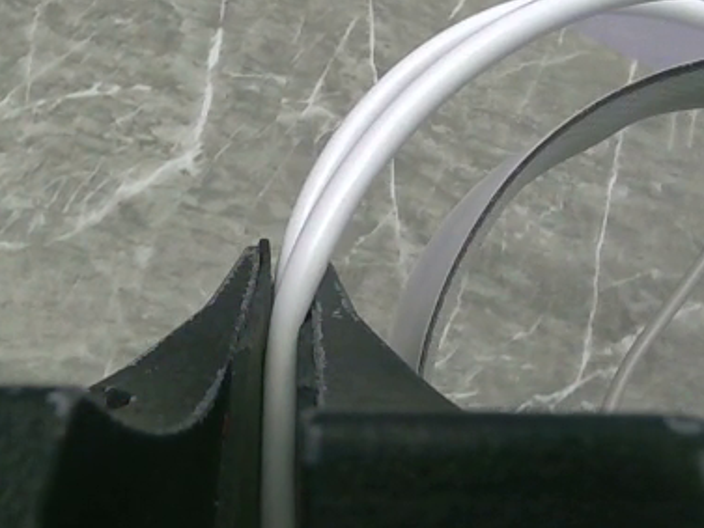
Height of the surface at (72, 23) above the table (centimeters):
0.0
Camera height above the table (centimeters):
28.6
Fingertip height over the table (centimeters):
16.3
